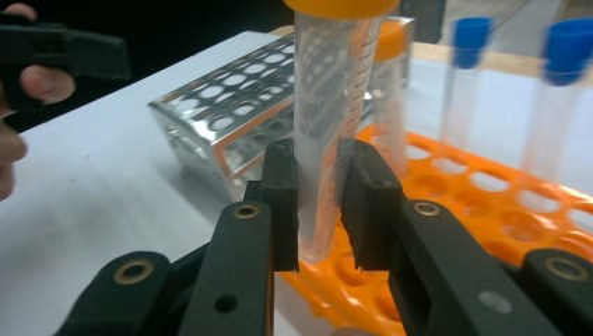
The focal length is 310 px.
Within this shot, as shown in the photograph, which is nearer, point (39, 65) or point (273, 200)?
point (273, 200)

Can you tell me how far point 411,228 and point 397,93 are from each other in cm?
9.8

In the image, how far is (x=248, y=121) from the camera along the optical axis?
205mm

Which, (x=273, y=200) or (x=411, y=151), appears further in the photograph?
(x=411, y=151)

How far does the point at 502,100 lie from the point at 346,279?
0.894 feet

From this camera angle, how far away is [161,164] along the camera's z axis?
0.309 m

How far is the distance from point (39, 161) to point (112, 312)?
402 millimetres

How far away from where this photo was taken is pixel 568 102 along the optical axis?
11.9cm

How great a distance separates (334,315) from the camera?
14.6cm

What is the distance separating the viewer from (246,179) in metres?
0.225

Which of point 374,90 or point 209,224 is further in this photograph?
point 209,224

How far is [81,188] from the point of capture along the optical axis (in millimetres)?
299

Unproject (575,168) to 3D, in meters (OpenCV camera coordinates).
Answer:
(0.207, 0.001, 0.223)

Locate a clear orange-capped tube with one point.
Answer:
(332, 105)

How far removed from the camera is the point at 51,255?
0.787 feet

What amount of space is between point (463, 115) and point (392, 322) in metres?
0.111

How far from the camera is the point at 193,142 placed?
0.216 m

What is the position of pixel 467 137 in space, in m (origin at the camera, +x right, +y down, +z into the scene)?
(0.152, -0.026, 0.268)
